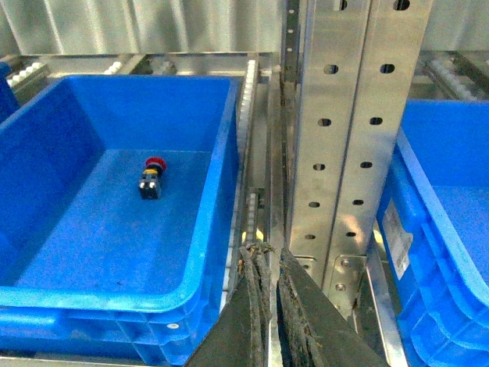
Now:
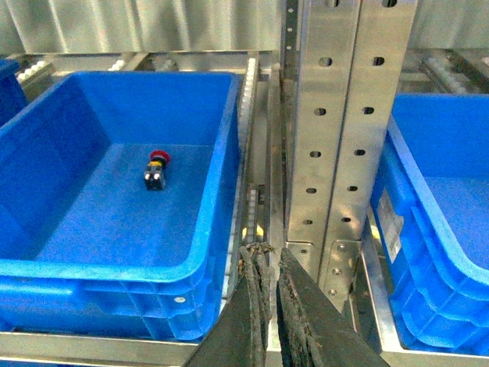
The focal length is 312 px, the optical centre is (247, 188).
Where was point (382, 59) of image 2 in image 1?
[392, 67]
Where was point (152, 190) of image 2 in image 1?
[147, 198]
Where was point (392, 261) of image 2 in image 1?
[399, 277]
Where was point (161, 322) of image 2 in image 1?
[153, 348]
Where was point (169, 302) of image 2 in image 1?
[162, 329]
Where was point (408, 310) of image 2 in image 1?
[417, 333]
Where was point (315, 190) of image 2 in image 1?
[318, 204]
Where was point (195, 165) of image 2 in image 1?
[193, 172]
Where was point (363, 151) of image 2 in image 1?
[370, 164]
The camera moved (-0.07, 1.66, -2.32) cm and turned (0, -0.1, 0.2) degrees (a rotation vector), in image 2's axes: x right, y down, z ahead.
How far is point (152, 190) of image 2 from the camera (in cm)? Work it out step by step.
Same point in image 1: (147, 198)
Lens distortion: small
Corrected for the turn = (147, 198) rotated by (0, 0.1, -0.2) degrees = (148, 198)
Disparity in y = 198 − 190 = 8 px, too small to triangulate
Estimated depth ≈ 60.1 cm
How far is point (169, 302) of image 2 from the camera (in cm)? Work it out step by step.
Same point in image 1: (162, 329)
Lens distortion: small
Corrected for the turn = (162, 329) rotated by (0, 0.1, -0.2) degrees = (163, 329)
Disparity in y = 329 − 302 = 27 px
Pixels from centre = 329 − 188 = 141 px
Depth = (focal length × move down − pixels from centre × move ahead) ÷ disparity = (312 × 1.66 − 141 × (-2.32)) ÷ 27 = (517.92 − (-327.12)) ÷ 27 = 845.04 ÷ 27 = 31.3 cm
